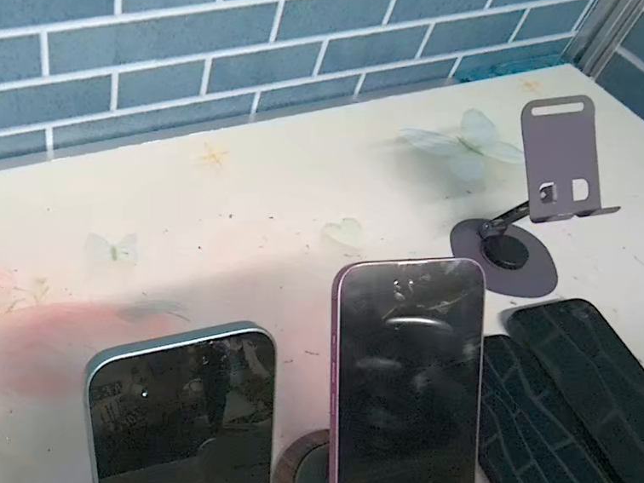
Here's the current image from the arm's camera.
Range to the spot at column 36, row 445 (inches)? 11.9in
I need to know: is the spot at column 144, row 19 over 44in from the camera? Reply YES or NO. NO
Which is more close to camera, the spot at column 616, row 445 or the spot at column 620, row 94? the spot at column 616, row 445
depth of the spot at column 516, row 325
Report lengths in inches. 19.1in
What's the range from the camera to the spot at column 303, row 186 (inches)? 21.2in
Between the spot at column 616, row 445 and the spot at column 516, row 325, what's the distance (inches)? 3.7in
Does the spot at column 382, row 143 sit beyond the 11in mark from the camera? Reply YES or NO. YES
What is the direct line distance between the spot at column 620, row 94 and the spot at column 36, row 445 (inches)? 29.6in
